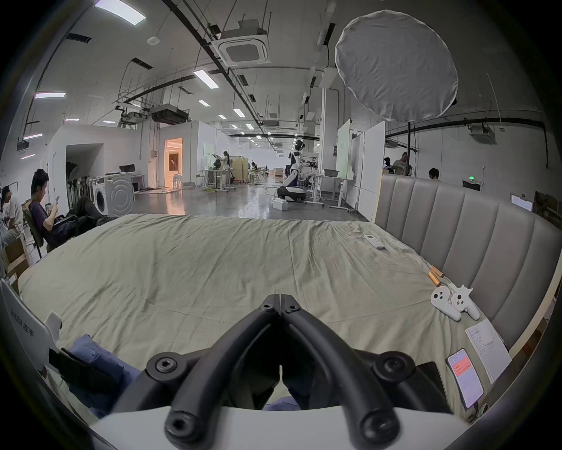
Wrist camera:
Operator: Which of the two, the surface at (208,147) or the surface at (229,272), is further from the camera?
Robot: The surface at (208,147)
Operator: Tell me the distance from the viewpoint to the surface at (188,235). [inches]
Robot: 28.4 in
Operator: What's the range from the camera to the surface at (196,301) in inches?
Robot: 13.8 in
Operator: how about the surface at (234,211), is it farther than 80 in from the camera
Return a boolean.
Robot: True
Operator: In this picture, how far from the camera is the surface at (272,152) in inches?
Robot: 269.6 in
